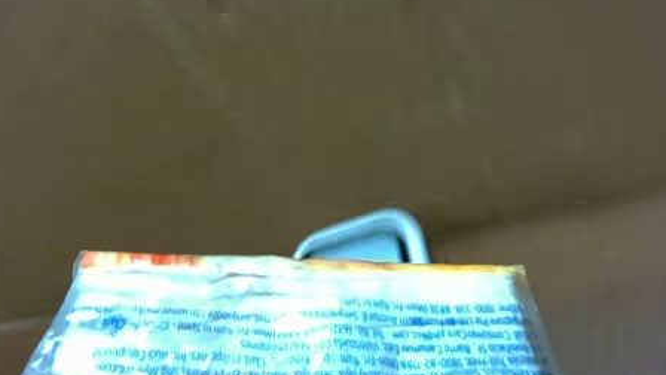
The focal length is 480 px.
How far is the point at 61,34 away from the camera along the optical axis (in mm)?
303

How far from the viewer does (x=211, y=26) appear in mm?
288

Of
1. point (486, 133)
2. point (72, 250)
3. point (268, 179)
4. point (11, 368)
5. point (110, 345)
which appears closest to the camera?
point (110, 345)

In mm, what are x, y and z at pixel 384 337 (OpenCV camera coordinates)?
(7, 21, 68)

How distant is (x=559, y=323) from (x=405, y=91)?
0.550 feet

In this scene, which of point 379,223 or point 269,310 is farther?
point 379,223

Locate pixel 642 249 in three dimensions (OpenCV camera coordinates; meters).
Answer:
(0.186, 0.037, 0.303)

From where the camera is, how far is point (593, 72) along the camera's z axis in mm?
285

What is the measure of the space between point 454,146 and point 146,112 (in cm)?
21.9

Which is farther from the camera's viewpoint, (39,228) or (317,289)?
(39,228)

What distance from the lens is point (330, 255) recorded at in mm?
300

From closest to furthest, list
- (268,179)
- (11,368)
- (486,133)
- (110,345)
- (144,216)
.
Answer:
(110,345) < (486,133) < (268,179) < (144,216) < (11,368)

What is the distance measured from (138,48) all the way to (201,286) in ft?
0.911

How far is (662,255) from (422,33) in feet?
0.629

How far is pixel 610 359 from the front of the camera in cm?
27.1

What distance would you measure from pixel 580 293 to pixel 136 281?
0.298 meters

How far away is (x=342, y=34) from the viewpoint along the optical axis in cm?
28.4

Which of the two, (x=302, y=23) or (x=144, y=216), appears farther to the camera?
(x=144, y=216)

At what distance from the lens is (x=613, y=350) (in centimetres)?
27.3

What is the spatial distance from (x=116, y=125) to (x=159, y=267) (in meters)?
0.320

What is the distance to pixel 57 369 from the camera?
2.41 inches

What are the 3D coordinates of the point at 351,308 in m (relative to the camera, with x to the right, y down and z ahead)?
(0.003, 0.018, 0.070)

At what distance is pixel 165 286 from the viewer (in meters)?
0.070
